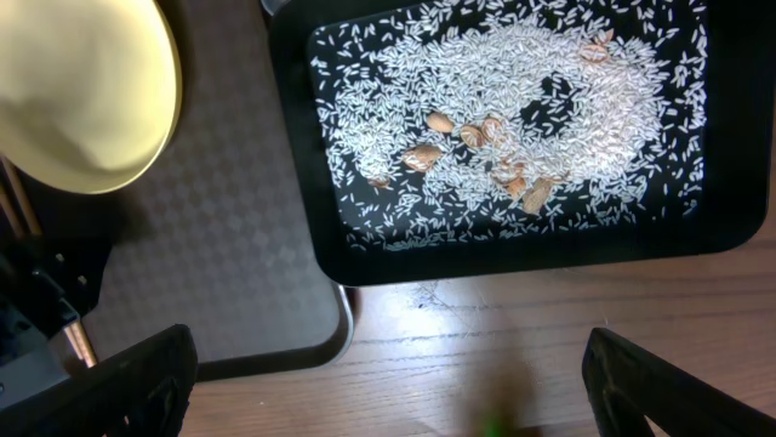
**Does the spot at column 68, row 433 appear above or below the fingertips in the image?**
below

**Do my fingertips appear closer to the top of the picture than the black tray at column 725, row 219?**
no

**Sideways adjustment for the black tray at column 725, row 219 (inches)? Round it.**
right: 9 inches

